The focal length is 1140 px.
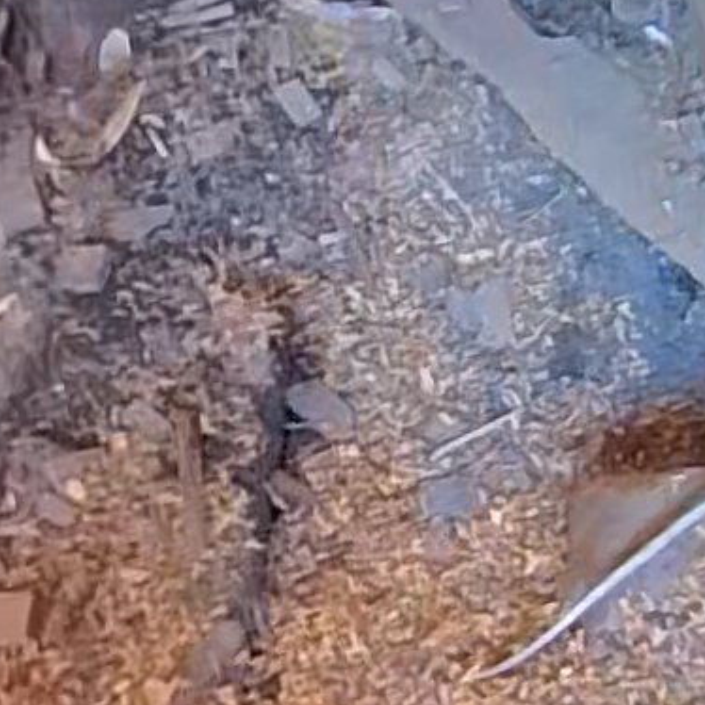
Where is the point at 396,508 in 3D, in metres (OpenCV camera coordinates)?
(0.037, 0.128, 0.948)

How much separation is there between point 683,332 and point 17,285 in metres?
0.609

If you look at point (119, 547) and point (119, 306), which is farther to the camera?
point (119, 306)

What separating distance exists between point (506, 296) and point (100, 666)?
0.451 m

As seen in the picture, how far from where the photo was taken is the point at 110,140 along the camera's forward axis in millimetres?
1131

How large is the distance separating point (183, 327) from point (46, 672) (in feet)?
0.994

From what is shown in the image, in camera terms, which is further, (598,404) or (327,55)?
(327,55)

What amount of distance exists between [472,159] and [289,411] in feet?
0.990

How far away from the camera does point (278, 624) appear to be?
0.886 metres

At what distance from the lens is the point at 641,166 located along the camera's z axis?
3.388 feet

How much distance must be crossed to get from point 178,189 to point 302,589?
1.344 ft

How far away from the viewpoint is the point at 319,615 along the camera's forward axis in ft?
2.925

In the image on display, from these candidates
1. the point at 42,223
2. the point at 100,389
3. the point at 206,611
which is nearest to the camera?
the point at 206,611

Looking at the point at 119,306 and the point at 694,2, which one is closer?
the point at 119,306

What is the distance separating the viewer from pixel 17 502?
0.961 metres

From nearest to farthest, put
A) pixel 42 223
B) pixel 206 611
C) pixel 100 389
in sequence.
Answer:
pixel 206 611
pixel 100 389
pixel 42 223

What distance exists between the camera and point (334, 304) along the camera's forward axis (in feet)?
3.365

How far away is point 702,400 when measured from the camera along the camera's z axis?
1.010 meters

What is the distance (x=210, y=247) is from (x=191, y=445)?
0.693ft

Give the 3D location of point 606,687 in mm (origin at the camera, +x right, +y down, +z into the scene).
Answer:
(181, 238, 815)

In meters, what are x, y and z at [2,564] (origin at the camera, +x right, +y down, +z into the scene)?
(-0.275, 0.167, 0.939)

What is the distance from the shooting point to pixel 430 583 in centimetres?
91.2

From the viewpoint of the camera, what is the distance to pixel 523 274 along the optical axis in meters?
1.023
